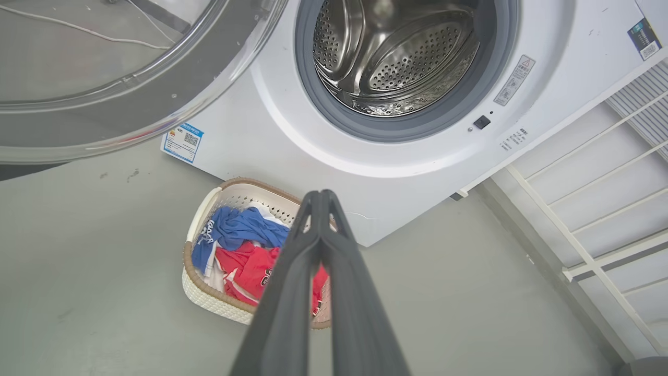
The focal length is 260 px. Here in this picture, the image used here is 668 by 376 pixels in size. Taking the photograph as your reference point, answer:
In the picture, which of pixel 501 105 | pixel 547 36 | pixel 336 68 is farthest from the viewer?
pixel 336 68

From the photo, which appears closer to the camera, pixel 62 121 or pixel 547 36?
pixel 62 121

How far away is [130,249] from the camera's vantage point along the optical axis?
1.522 ft

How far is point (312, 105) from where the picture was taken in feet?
1.605

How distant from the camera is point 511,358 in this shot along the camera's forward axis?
2.855ft

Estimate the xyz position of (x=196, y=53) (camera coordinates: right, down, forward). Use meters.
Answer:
(-0.149, -0.141, 0.280)

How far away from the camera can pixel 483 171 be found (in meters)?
0.529

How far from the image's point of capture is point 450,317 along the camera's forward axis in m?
0.831

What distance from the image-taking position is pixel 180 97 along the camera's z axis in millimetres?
282

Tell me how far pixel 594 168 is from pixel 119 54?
2141mm

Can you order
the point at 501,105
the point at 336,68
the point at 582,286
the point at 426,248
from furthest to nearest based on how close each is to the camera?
the point at 582,286 → the point at 426,248 → the point at 336,68 → the point at 501,105

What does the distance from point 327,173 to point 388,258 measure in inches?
16.85

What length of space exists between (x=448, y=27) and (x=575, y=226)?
1687 millimetres

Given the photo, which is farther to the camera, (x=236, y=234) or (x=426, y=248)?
(x=426, y=248)

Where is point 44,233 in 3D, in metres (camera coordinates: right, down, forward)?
(-0.484, 0.090, 0.408)

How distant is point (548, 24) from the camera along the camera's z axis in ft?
1.167

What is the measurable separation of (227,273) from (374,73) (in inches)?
27.45

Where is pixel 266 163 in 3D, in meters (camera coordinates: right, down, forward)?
(-0.144, -0.037, 0.575)

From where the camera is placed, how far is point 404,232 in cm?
96.6

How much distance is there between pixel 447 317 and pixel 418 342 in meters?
0.179

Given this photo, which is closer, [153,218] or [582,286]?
[153,218]

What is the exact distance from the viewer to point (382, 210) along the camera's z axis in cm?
64.6

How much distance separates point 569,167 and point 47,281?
2.249 metres
